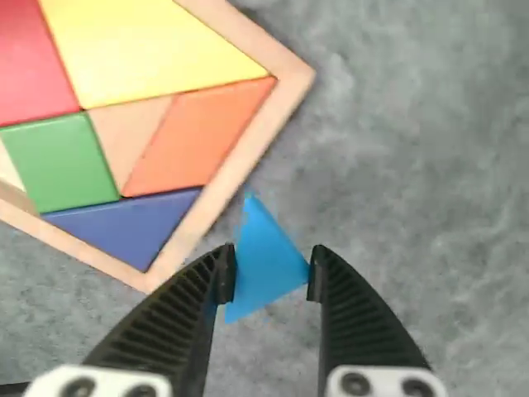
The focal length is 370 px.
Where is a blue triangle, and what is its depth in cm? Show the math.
Location: (273, 268)
Edges: (235, 257), (307, 269)
Apparent span = √((307 − 235)² + (269 − 257)²) = 73 px
Physical span ≈ 2.4 cm
Distance = focal length × physical span ÷ apparent span = 370 × 2.4 ÷ 73 = 12.2 cm
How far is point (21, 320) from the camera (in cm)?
18.8
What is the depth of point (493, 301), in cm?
18.4
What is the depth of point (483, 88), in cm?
14.4
